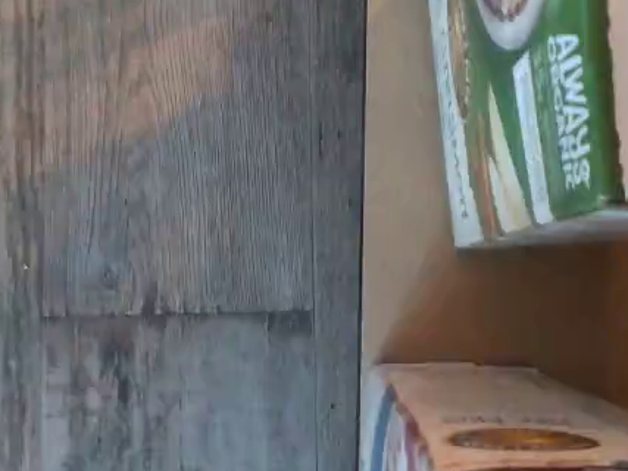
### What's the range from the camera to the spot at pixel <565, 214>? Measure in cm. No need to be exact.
Its depth is about 17 centimetres.

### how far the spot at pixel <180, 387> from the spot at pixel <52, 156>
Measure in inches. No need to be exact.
Somewhere around 5 inches.

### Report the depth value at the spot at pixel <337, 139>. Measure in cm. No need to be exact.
I'd estimate 44 centimetres.

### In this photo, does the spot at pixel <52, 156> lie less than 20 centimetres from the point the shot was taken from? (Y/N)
N

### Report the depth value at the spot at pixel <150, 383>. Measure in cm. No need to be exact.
I'd estimate 44 centimetres.

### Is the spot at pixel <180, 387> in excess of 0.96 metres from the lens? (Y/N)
N

